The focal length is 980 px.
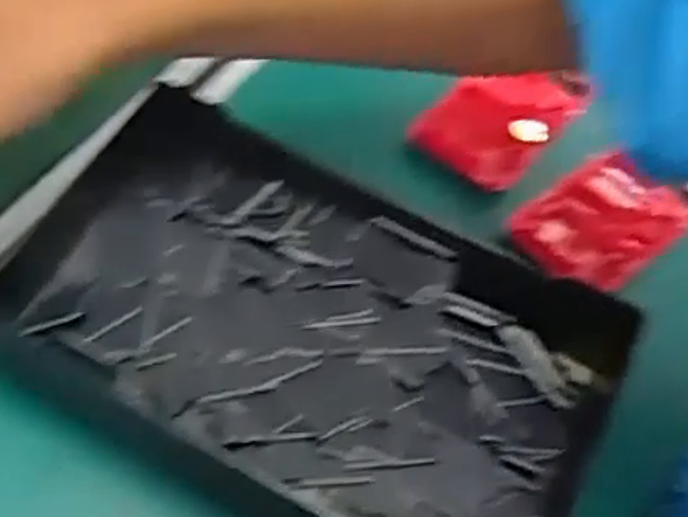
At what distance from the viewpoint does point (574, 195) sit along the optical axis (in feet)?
1.854

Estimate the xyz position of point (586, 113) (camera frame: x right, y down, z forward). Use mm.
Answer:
(138, -84, 595)

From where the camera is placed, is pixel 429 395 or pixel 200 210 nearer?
pixel 429 395

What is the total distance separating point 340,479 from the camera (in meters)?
0.397

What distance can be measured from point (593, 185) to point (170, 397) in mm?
280

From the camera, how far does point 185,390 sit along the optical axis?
414mm

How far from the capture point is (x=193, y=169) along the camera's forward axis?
47.8 cm

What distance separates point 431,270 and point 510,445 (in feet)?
0.298

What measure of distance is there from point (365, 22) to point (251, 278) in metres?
0.128

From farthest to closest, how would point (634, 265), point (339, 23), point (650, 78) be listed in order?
1. point (634, 265)
2. point (339, 23)
3. point (650, 78)

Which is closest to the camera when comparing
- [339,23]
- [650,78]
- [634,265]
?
[650,78]

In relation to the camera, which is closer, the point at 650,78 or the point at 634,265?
the point at 650,78

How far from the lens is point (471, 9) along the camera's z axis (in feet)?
1.478

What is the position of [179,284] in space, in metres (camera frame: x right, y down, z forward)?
(-0.078, 0.012, 0.454)

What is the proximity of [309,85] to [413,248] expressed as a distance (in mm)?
124

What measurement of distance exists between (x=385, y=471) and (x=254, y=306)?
9.8 centimetres

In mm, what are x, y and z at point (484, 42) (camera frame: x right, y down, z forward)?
(63, -99, 463)

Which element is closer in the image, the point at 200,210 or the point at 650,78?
the point at 650,78

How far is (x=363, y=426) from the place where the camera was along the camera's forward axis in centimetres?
41.6

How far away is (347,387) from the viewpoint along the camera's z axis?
16.78 inches

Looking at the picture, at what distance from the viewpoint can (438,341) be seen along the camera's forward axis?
455 millimetres

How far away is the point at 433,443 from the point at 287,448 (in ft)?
0.209

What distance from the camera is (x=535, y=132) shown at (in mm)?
582
